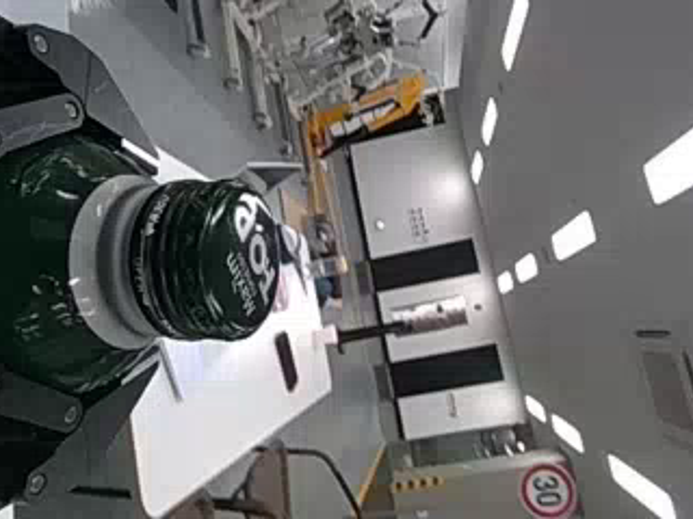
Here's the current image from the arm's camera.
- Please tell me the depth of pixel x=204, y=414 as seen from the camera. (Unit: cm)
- Maybe 82.3 centimetres.
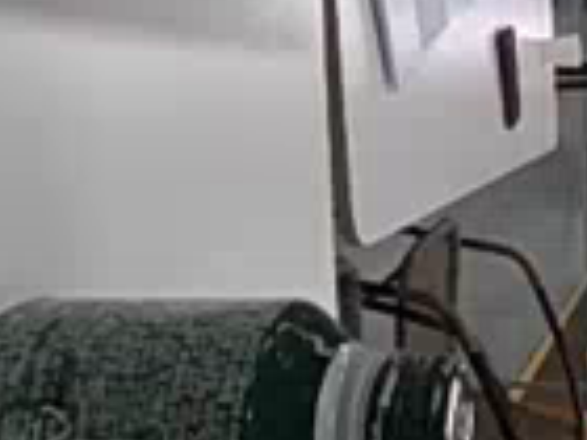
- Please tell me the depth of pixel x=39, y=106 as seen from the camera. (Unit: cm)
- Maybe 30.9 centimetres.
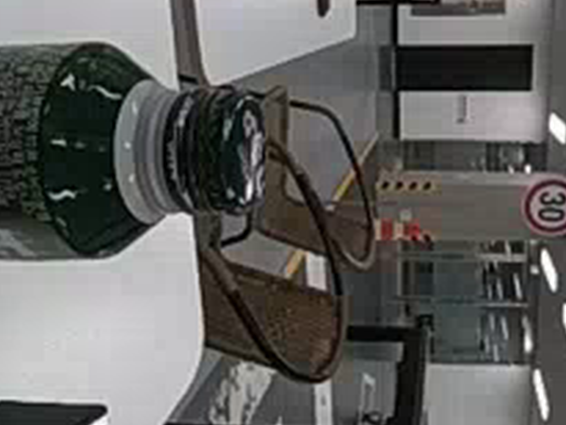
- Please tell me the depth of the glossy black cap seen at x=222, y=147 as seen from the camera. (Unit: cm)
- Maybe 18.0 centimetres.
